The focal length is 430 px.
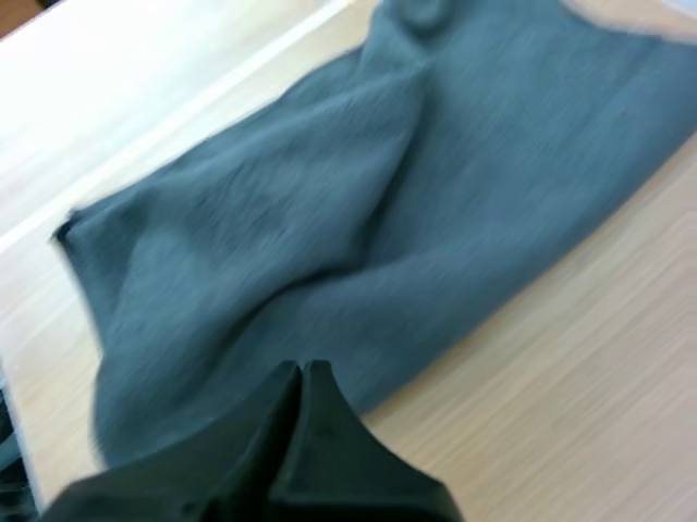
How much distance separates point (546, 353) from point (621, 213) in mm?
78

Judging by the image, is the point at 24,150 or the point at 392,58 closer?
the point at 392,58

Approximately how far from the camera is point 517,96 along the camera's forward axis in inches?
9.18

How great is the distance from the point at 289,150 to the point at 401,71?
85 mm

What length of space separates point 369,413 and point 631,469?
10.6 cm

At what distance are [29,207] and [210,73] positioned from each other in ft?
0.505

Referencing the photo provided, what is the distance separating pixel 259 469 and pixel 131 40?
1.211ft

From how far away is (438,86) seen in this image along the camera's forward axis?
0.244m

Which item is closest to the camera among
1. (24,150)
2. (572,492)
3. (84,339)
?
(572,492)

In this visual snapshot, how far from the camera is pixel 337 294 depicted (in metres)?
0.210

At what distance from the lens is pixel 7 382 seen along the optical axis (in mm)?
241

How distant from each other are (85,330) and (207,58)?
0.658 feet

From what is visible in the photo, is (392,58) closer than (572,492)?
No

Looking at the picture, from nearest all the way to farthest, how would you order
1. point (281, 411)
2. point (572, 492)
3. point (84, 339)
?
point (281, 411) < point (572, 492) < point (84, 339)

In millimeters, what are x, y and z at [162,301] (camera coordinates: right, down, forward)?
(-90, 18, 202)

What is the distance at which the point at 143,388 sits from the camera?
0.194m

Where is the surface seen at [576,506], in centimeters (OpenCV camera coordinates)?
(8.8, 9.5, 16.5)

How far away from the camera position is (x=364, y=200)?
0.214 meters

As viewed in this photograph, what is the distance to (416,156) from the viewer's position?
231 mm

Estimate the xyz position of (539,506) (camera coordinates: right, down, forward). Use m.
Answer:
(0.075, 0.097, 0.168)

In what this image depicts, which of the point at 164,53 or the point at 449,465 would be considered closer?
the point at 449,465

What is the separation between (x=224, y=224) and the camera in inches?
8.49

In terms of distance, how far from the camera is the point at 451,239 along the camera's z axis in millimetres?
210
